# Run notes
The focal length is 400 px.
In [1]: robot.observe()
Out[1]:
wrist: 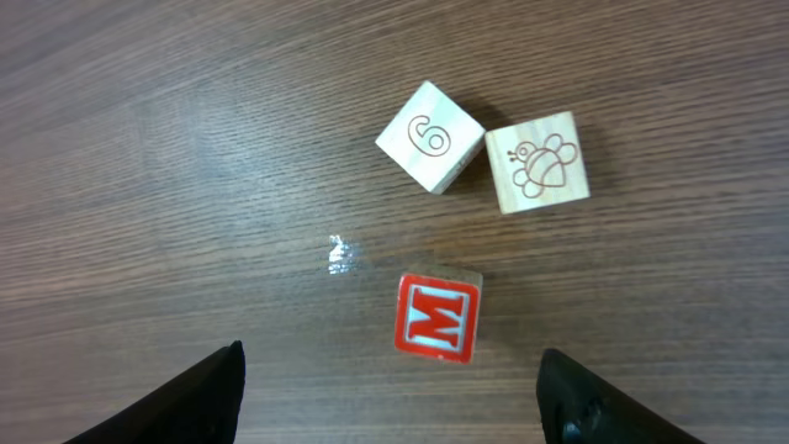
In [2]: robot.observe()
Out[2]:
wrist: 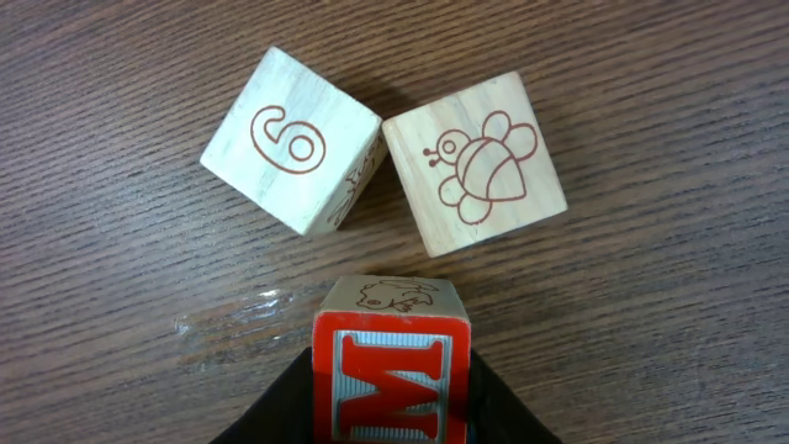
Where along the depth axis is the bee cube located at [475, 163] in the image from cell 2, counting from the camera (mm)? 81
